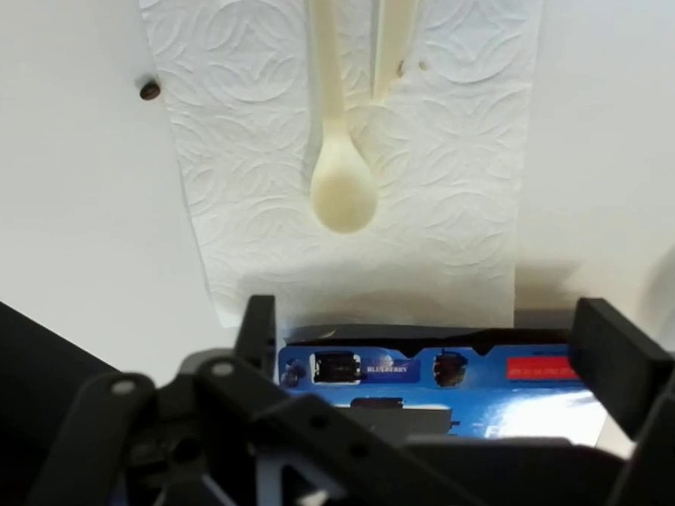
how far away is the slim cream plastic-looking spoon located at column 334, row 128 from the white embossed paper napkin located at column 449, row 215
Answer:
Close to 0.081 m.
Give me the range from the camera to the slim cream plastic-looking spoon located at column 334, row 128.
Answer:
Depth: 0.277 m.
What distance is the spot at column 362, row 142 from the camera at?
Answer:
The spot at column 362, row 142 sits about 0.282 m away.
